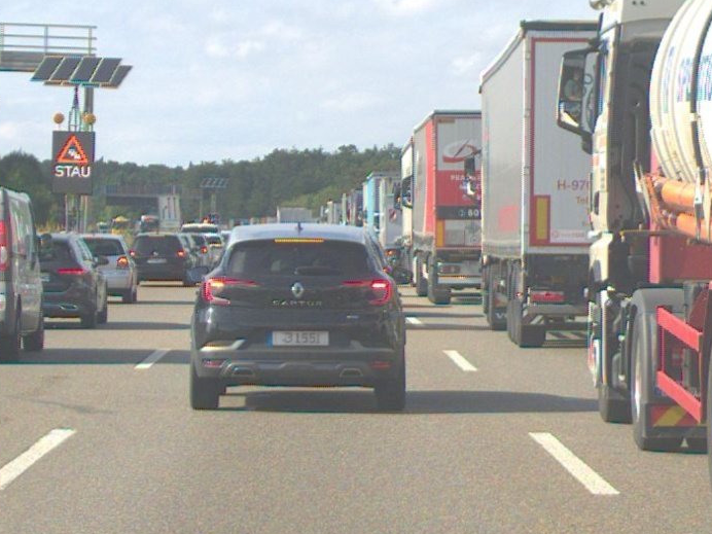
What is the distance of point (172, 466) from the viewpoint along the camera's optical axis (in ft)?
73.4

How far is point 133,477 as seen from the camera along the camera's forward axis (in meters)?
21.3

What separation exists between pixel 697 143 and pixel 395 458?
3.33 m

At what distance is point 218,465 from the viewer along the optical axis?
2234 centimetres

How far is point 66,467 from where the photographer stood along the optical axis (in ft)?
72.9

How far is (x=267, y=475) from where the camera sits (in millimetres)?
21391

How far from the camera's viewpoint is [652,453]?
77.8ft

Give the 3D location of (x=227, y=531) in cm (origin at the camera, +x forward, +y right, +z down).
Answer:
(1749, -64, 131)

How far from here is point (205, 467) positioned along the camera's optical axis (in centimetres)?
2205

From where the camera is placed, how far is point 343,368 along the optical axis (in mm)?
28410

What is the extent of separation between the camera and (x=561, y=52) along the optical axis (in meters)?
42.1

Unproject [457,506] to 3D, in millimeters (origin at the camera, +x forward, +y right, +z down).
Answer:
(19026, 549, 1288)

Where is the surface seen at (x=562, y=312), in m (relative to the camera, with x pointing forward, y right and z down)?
(44.86, 2.63, 0.57)
